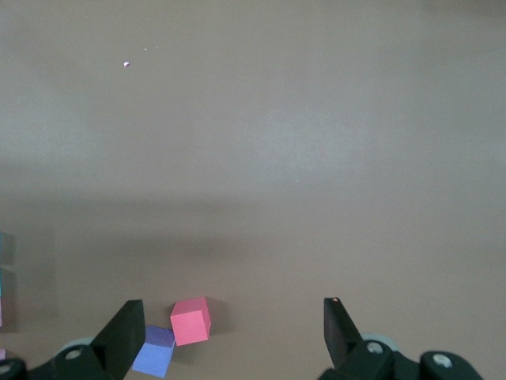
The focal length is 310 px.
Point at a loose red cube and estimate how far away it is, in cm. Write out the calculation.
Location: (191, 321)
Edges: (186, 300), (195, 342)
Size in the image = √((195 − 186)² + (342 − 300)²) = 43 px
Real size ≈ 7.9 cm
Depth = focal length × real size / size in the image = 310 × 7.9 / 43 = 57.0 cm
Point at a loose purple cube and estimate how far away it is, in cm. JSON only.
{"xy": [155, 350], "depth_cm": 56.1}
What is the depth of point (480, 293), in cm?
61.6
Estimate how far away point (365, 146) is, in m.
0.591
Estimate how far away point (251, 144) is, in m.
0.589
